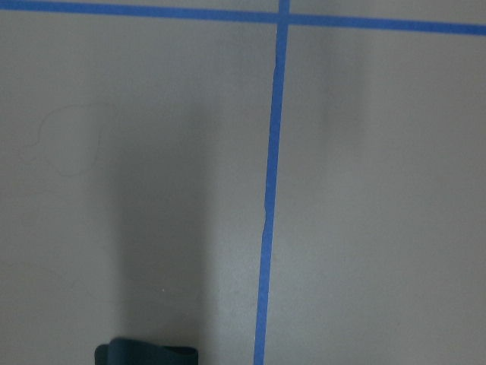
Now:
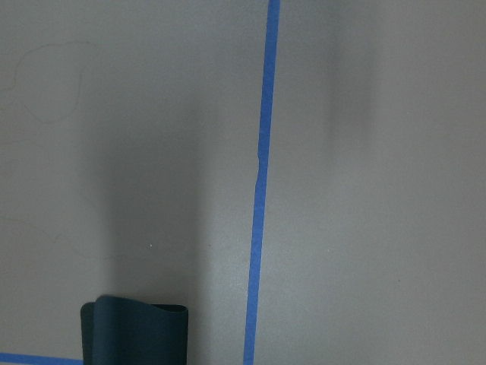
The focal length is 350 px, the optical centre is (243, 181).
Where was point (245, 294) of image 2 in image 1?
[252, 337]
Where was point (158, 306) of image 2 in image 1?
[169, 349]
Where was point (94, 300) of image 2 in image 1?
[108, 342]
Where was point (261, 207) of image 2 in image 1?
[268, 254]
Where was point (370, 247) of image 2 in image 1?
[371, 292]
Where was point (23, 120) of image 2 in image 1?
[44, 172]
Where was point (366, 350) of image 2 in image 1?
out of view
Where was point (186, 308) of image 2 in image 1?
[196, 350]
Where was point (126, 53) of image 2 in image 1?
[142, 112]
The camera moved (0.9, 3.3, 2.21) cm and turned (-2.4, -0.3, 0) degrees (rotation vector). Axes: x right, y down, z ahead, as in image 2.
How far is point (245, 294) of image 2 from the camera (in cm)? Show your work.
In image 1: (252, 337)
Lens distortion: small
Without the rotation = (252, 337) rotated by (2.4, 0.3, 0) degrees = (254, 320)
Shift in y = 320 - 294 = 26 px
Pixels from centre = 320 - 181 = 139 px
Depth = (focal length * move down - pixels from centre * move ahead) / shift = (350 * 3.3 - 139 * 2.21) / 26 = (1155 - 307.19) / 26 = 847.81 / 26 = 32.6 cm
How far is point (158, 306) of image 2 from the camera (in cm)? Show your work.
In image 1: (169, 349)
Lens distortion: small
Without the rotation = (169, 349) rotated by (2.4, 0.3, 0) degrees = (172, 331)
Shift in y = 331 - 306 = 25 px
Pixels from centre = 331 - 181 = 150 px
Depth = (focal length * move down - pixels from centre * move ahead) / shift = (350 * 3.3 - 150 * 2.21) / 25 = (1155 - 331.5) / 25 = 823.5 / 25 = 32.9 cm
